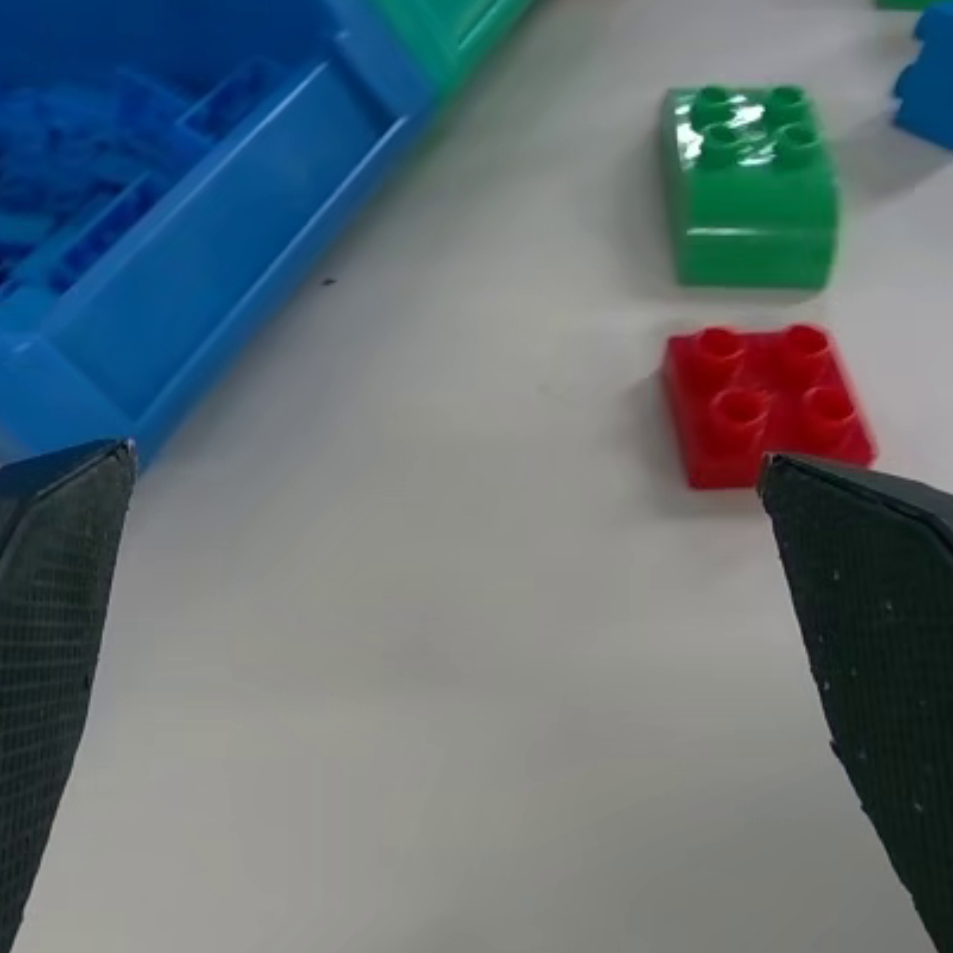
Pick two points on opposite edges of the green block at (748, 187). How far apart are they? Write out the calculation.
Actual size ≈ 3.7 cm
Opposite edges: (666, 187), (835, 187)
Size in pixels = 835 - 666 = 169 px
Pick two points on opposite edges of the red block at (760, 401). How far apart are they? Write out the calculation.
Actual size ≈ 3.2 cm
Opposite edges: (673, 418), (848, 385)
Size in pixels = √((848 - 673)² + (418 - 385)²) = 178 px
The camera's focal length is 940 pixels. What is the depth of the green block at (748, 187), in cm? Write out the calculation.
Distance from the camera = focal length × actual size / size in pixels = 940 × 3.7 / 169 = 20.6 cm
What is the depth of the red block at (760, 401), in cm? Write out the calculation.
Distance from the camera = focal length × actual size / size in pixels = 940 × 3.2 / 178 = 16.9 cm
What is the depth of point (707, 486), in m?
0.177
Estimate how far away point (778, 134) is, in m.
0.213
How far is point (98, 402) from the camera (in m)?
0.164
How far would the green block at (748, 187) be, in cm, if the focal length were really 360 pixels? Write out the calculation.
Distance from the camera = focal length × actual size / size in pixels = 360 × 3.7 / 169 = 7.9 cm
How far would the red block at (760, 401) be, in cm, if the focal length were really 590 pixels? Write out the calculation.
Distance from the camera = focal length × actual size / size in pixels = 590 × 3.2 / 178 = 10.6 cm
